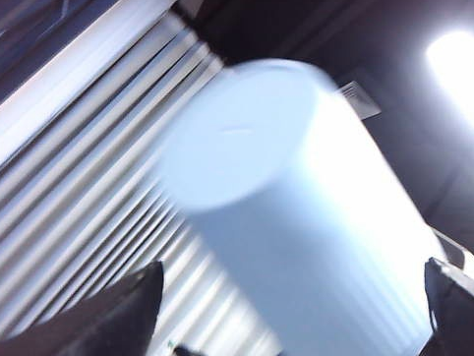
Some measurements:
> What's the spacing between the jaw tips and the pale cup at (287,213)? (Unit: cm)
2.2 cm
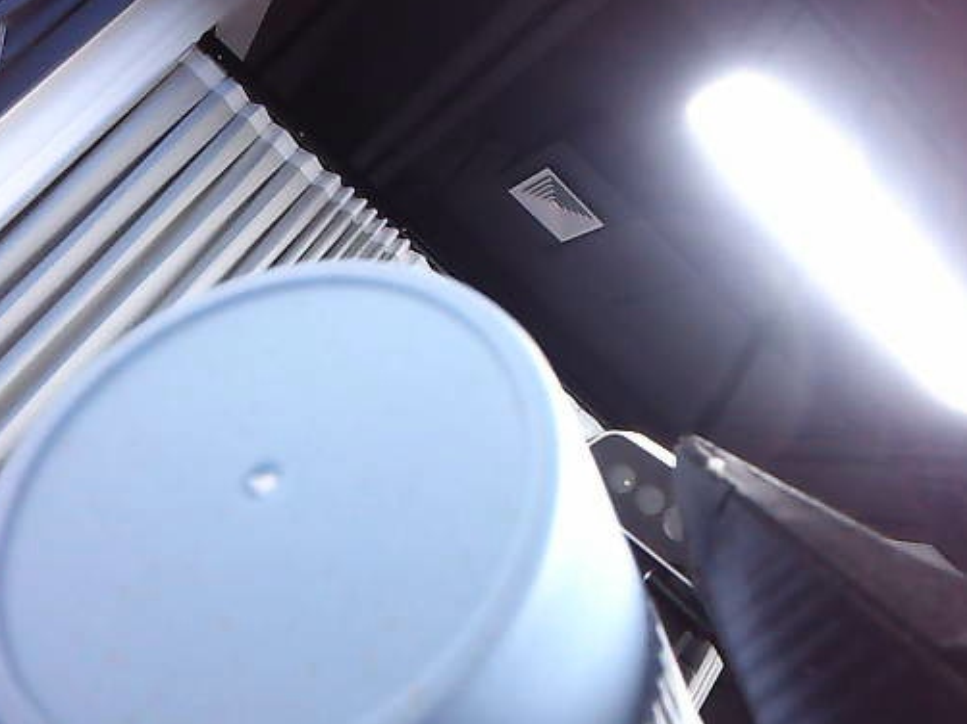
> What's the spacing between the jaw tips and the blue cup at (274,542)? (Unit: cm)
6.0 cm
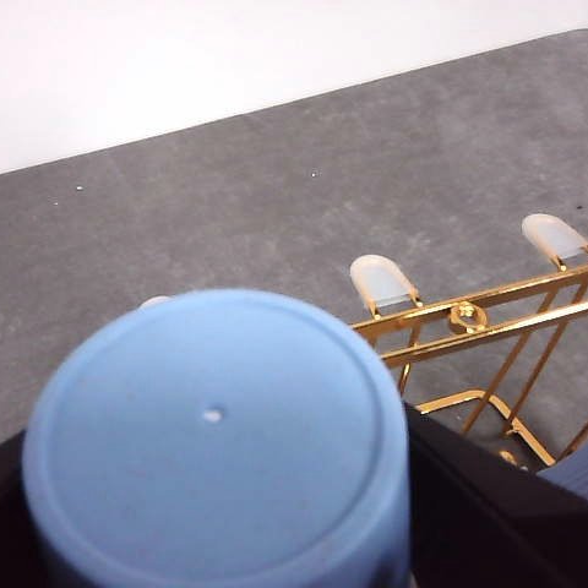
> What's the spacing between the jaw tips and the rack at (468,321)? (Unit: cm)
8.1 cm
